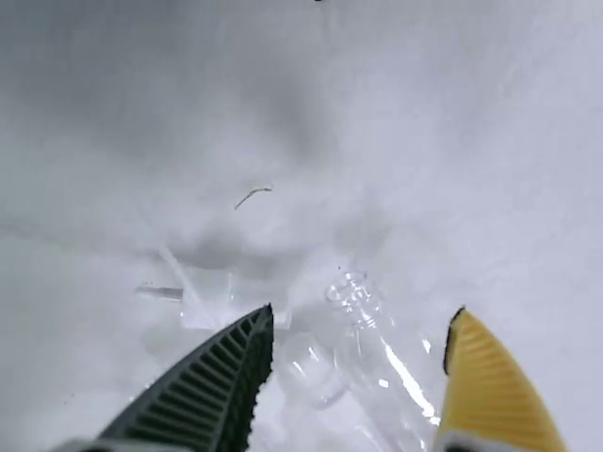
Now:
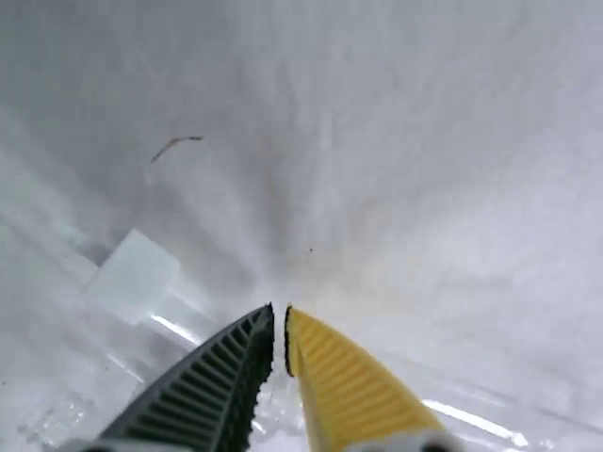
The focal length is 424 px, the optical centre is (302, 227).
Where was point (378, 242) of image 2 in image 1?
[386, 247]
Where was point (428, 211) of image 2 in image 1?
[420, 222]
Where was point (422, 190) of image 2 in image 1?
[416, 208]
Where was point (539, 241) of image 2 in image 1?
[494, 242]
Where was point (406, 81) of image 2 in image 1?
[406, 135]
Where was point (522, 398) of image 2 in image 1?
hidden
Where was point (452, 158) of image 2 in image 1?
[436, 185]
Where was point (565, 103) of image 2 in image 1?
[504, 148]
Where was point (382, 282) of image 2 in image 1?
[388, 278]
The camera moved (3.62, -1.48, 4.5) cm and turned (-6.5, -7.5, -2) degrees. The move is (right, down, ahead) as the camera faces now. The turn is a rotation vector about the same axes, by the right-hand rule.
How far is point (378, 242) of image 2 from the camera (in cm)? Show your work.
Same point in image 1: (386, 247)
Lens distortion: small
With the camera's turn undone = (386, 247) rotated by (6.5, 7.5, 2) degrees = (446, 203)
Disparity in x = 446 - 378 = 68 px
Pixels from centre = 446 - 302 = 144 px
Depth = (focal length * move right - pixels from centre * move ahead) / disparity = (424 * 3.62 - 144 * 4.5) / 68 = (1534.88 - 648) / 68 = 886.88 / 68 = 13.0 cm
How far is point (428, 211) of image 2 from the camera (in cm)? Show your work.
Same point in image 1: (420, 222)
Lens distortion: small
With the camera's turn undone = (420, 222) rotated by (6.5, 7.5, 2) degrees = (485, 178)
Disparity in x = 485 - 428 = 57 px
Pixels from centre = 485 - 302 = 183 px
Depth = (focal length * move right - pixels from centre * move ahead) / disparity = (424 * 3.62 - 183 * 4.5) / 57 = (1534.88 - 823.5) / 57 = 711.38 / 57 = 12.5 cm
